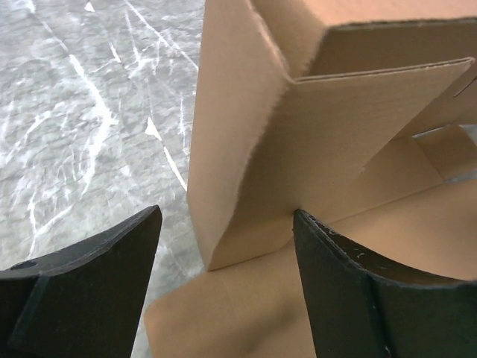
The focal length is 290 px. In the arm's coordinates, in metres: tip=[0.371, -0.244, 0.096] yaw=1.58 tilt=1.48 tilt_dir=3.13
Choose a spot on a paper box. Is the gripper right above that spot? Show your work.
Paper box: at (317, 91)
Where the gripper would land: (225, 215)
Gap right in the image ~ 0.009 m
Gap up in the image ~ -0.010 m, ignoring height (the point only appears above the landing spot because of the viewpoint)
Image right, in the arm's axes = (cos(yaw), sin(yaw)) = (cos(1.58), sin(1.58)) = (-0.009, 1.000)
Image up, in the arm's axes = (-sin(yaw), cos(yaw)) = (-1.000, -0.009)
Move = gap right * image right + gap up * image up = 0.009 * (-0.009, 1.000) + (-0.010) * (-1.000, -0.009) = (0.010, 0.009) m
New position = tip + move = (0.371, -0.244) + (0.010, 0.009) = (0.381, -0.235) m
Distance to move = sqrt(0.010**2 + 0.009**2) = 0.013 m
Lined up (within 0.02 m)? 0.013 < 0.02, so yes
